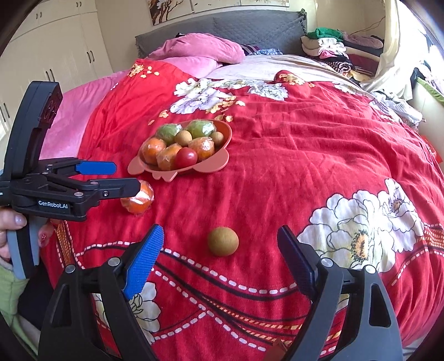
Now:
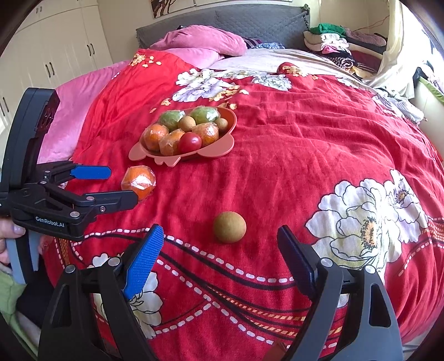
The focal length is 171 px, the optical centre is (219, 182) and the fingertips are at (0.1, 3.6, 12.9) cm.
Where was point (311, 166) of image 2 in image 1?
[303, 180]
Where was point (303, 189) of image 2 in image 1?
[295, 204]
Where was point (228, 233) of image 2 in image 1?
[221, 247]
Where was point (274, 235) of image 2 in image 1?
[266, 248]
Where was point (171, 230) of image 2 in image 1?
[168, 243]
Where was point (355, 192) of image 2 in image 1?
[347, 204]
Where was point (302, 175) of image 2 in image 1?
[295, 189]
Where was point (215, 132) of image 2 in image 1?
[211, 147]
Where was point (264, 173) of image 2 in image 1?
[257, 188]
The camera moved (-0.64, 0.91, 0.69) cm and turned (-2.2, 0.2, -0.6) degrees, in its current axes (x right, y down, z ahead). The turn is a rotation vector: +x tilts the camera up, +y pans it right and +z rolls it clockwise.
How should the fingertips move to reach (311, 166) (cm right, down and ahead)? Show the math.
Match in image 1: (303, 180)
Lens distortion: too large to triangulate
Depth ≈ 15.7 cm
Right of the camera ≈ 9.4 cm
Down from the camera ≈ -1.7 cm
Offset = (right, down, depth) - fingertips = (9.4, -1.7, 15.7) - (0.1, 3.6, 12.9) = (9.3, -5.3, 2.8) cm
Between the fingers? no
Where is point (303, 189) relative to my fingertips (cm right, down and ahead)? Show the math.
Match in image 1: (295, 204)
Lens distortion: small
Without the rotation = (295, 204) rotated by (2.2, -0.2, 0.6) degrees = (294, 198)
Disparity in x = 294 - 303 = -9 px, too small to triangulate
Depth ≈ 14.6 cm
Right of the camera ≈ 7.8 cm
Down from the camera ≈ 0.6 cm
Offset = (right, down, depth) - fingertips = (7.8, 0.6, 14.6) - (0.1, 3.6, 12.9) = (7.7, -3.0, 1.7) cm
Between the fingers? no
